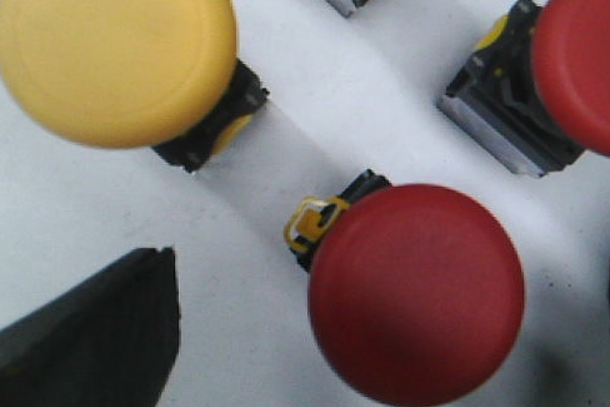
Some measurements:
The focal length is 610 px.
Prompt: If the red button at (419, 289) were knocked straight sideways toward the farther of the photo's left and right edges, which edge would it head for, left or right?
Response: left

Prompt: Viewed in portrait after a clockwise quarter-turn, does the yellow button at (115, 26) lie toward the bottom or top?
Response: top

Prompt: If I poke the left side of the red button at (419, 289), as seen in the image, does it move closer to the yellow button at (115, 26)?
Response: no

